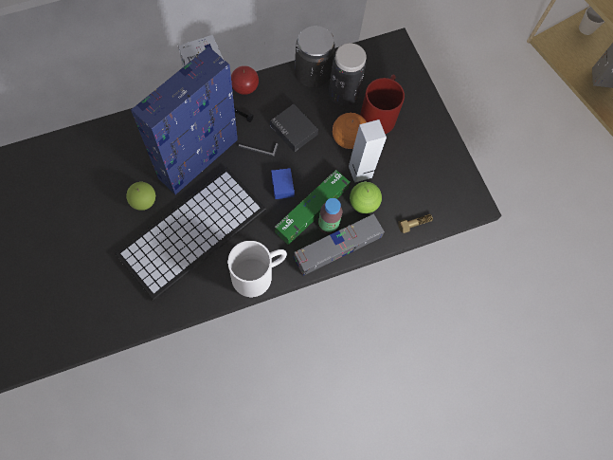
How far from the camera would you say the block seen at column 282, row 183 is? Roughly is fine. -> 1.3 meters.
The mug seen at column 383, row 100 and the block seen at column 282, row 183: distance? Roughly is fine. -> 0.3 meters.
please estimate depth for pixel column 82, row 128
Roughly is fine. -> 1.4 meters.
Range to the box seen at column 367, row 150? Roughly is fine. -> 1.2 meters.
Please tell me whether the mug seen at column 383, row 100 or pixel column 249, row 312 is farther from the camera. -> Pixel column 249, row 312.
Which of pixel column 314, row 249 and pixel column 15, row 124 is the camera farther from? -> Pixel column 15, row 124.
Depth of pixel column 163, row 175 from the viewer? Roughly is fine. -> 1.3 meters.
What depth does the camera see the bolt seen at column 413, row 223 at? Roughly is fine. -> 1.3 meters.
